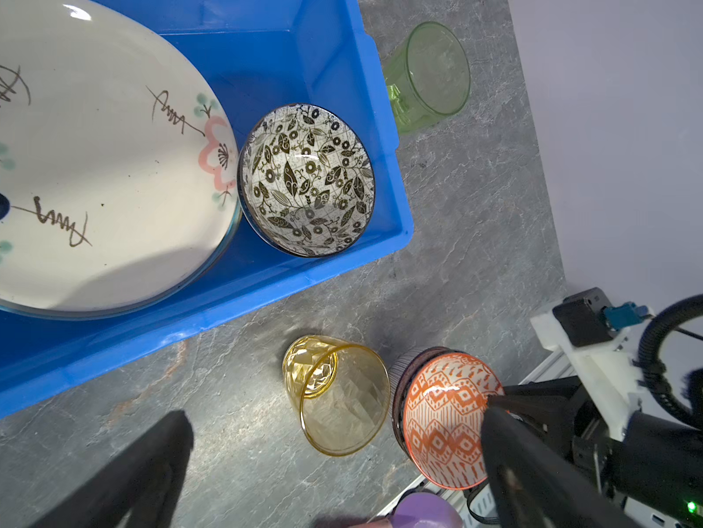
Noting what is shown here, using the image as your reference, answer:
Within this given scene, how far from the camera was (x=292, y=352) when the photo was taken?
28.8 centimetres

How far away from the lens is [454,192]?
43.2 cm

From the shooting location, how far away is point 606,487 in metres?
0.230

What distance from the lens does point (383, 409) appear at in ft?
0.862

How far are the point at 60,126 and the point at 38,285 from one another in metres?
0.104

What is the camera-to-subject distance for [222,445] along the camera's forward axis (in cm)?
28.2

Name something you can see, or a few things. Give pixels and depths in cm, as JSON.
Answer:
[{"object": "leafy bowl", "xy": [309, 182], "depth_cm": 29.0}, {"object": "cream plate", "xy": [84, 160], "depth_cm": 20.1}]

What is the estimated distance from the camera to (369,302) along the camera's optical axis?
0.364m

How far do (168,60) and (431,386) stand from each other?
37.4cm

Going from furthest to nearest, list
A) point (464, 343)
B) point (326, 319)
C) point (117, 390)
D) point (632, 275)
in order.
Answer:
point (632, 275) > point (464, 343) > point (326, 319) > point (117, 390)

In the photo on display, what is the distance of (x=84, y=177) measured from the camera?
0.658 feet

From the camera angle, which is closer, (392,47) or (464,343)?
(392,47)

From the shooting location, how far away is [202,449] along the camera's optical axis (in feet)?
0.899

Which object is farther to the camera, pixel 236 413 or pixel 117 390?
pixel 236 413

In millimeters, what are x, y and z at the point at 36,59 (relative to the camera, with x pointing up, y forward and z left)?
(129, 184, 213)

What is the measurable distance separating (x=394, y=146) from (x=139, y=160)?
0.206m

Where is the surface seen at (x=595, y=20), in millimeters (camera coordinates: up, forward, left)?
(314, 432, -335)

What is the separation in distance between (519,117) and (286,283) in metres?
0.492
